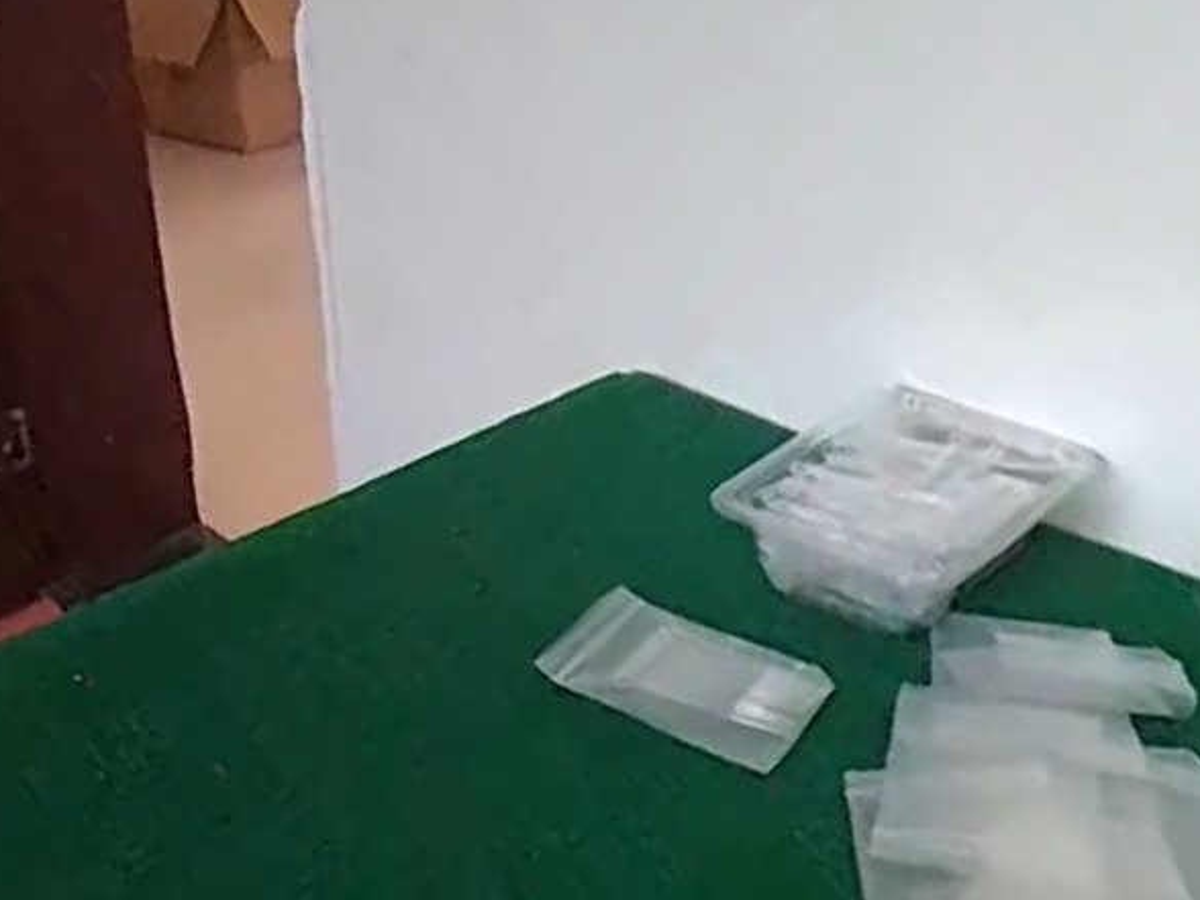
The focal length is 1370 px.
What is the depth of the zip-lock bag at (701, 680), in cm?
64.8
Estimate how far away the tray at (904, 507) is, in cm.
72.7
